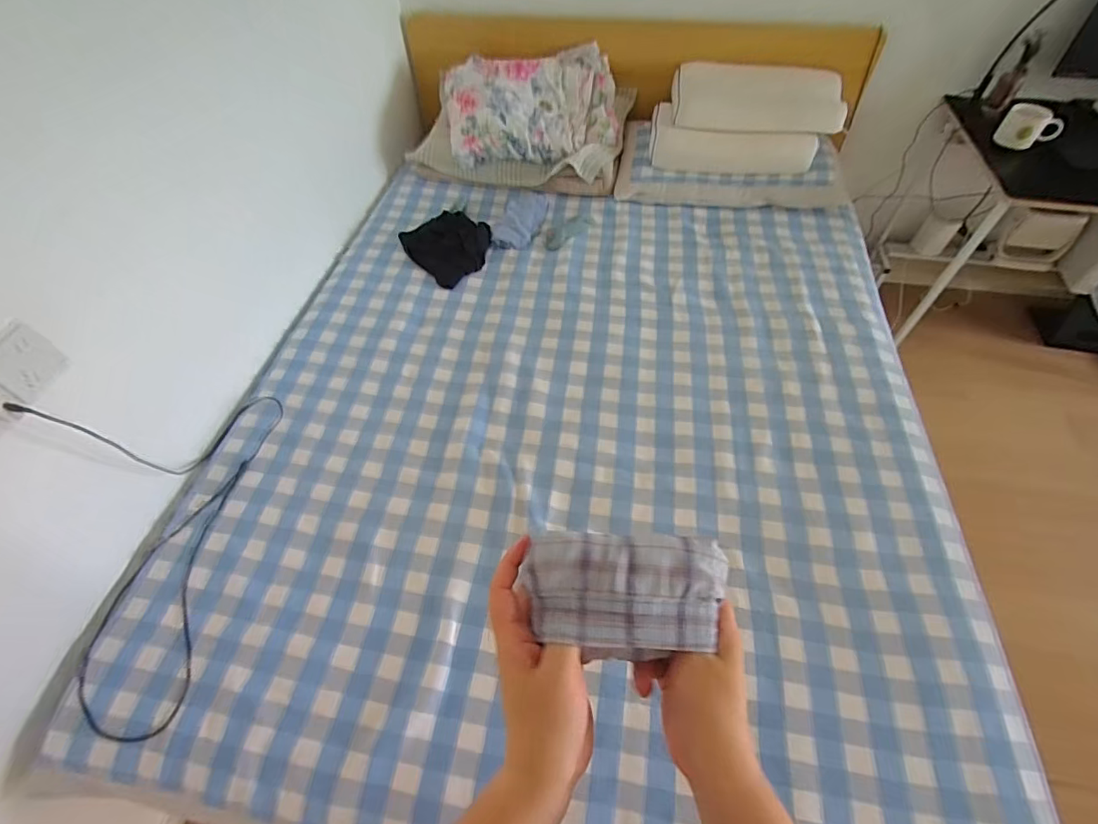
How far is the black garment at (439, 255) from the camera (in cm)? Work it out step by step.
Opposite edges: (421, 269), (486, 223)
Actual size ≈ 22.9 cm
Apparent size = √((486 − 421)² + (269 − 223)²) = 80 px
Focal length ≈ 500 px
Distance = focal length × actual size ÷ apparent size = 500 × 22.9 ÷ 80 = 143.1 cm
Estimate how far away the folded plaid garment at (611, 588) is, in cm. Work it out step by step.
Opposite edges: (518, 580), (727, 585)
Actual size ≈ 14.6 cm
Apparent size = √((727 − 518)² + (585 − 580)²) = 209 px
Distance = focal length × actual size ÷ apparent size = 500 × 14.6 ÷ 209 = 34.9 cm
